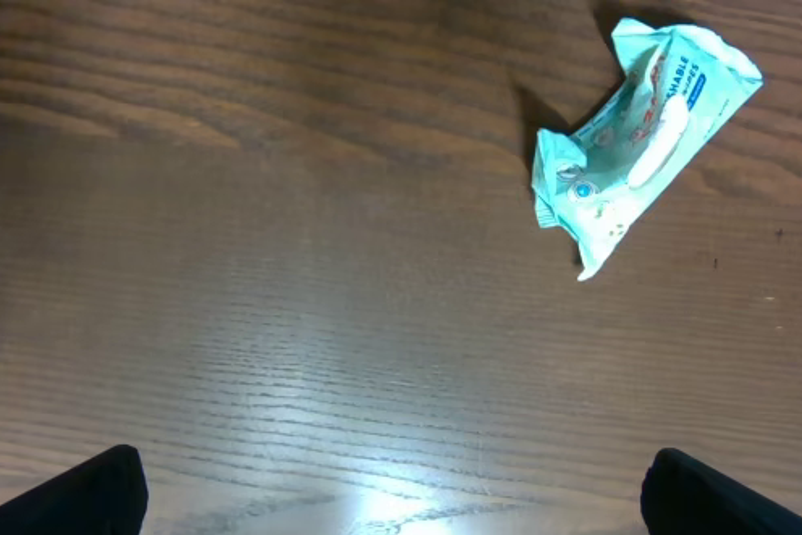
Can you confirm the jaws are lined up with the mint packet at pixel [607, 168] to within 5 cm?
no
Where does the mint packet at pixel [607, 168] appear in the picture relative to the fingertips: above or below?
above
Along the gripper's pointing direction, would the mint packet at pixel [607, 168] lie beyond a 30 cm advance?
no
